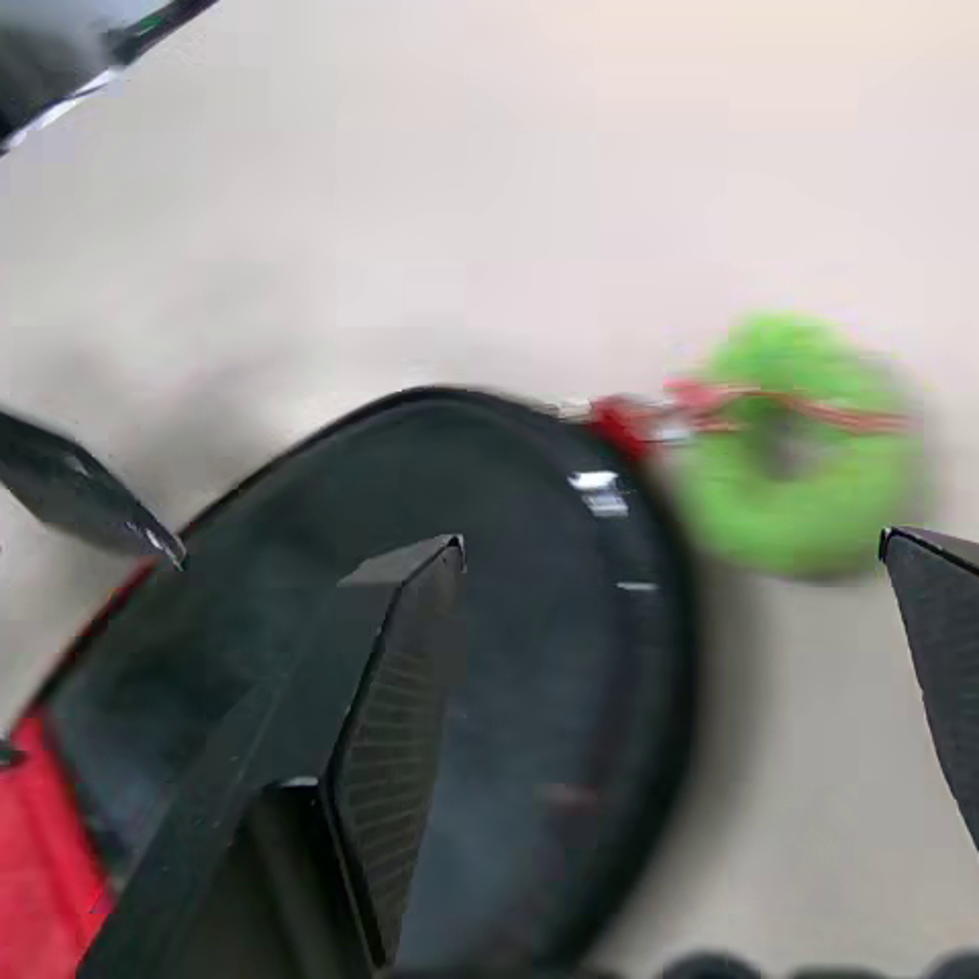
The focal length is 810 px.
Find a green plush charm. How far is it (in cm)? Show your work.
Position in the image: (812, 521)
Edge pixels: (731, 430), (909, 475)
Size in the image = √((909 − 731)² + (475 − 430)²) = 184 px
Physical size ≈ 4.4 cm
Depth = focal length × physical size ÷ size in the image = 810 × 4.4 ÷ 184 = 19.4 cm
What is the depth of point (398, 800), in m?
0.073
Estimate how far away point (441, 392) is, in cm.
25.5
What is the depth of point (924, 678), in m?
0.094
